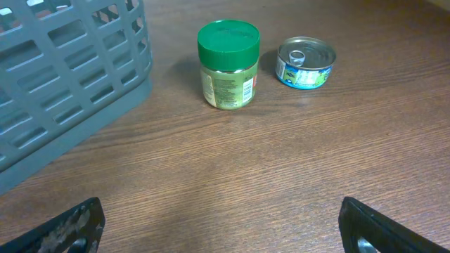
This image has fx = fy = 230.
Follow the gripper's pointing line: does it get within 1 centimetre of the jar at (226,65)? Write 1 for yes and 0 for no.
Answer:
0
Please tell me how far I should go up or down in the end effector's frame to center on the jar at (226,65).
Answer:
up by 3.1 centimetres
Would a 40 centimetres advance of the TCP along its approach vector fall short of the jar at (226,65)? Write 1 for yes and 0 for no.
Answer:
0
